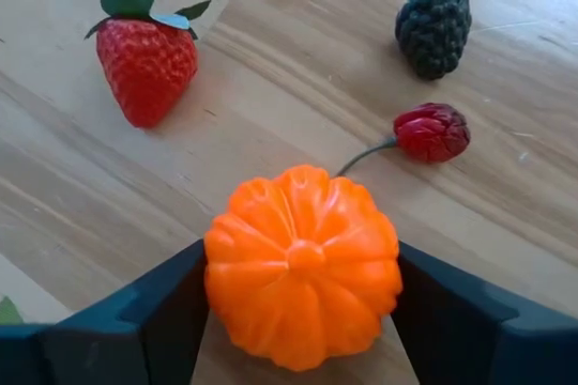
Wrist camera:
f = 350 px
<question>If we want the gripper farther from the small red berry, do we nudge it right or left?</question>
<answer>left</answer>
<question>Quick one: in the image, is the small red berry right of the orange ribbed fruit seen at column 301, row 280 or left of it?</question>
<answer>right</answer>
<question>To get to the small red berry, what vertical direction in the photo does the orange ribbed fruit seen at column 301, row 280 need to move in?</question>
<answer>up</answer>
